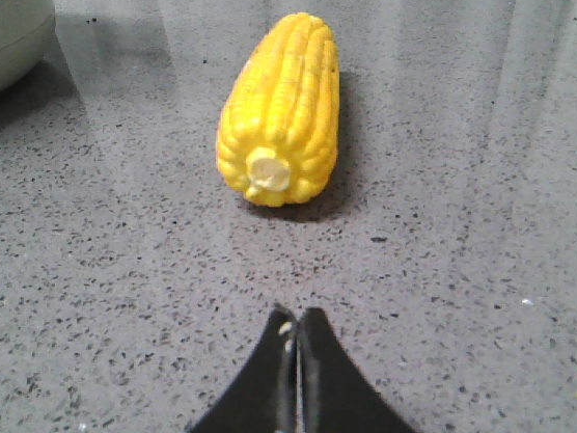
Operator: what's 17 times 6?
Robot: 102
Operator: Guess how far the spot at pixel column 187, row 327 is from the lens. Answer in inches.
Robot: It's about 6.8 in away.
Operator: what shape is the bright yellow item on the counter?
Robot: elongated, roughly cylindrical with ridges
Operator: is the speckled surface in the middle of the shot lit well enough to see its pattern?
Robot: Yes, the light is bright enough to see the speckles clearly.
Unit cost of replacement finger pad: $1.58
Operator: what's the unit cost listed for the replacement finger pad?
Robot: $1.58
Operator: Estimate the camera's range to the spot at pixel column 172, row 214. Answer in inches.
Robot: I'd say 8.8 in.
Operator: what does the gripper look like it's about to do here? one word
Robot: grasping
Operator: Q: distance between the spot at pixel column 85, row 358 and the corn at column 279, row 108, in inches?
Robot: Approximately 4.4 in.
